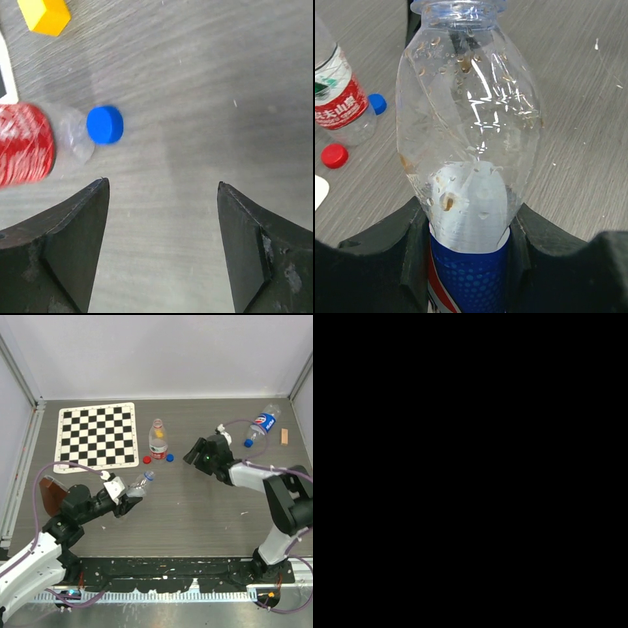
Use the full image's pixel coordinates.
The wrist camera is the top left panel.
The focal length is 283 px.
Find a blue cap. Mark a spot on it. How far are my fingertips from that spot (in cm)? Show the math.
Where the fingertips would meet: at (161, 189), depth ~ 14.9 cm
Blue cap: at (105, 124), depth ~ 21.1 cm
Ahead = object depth - fingertip depth = 21.1 - 14.9 = 6.2 cm
Right of the fingertips ~ -4.3 cm
Down from the fingertips ~ -4.1 cm
Distance = sqrt(ahead**2 + right**2 + down**2) = sqrt(6.2**2 + (-4.3)**2 + (-4.1)**2) = 8.6 cm
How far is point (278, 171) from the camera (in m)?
0.156
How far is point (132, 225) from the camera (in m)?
0.227
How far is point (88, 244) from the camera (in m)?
0.114
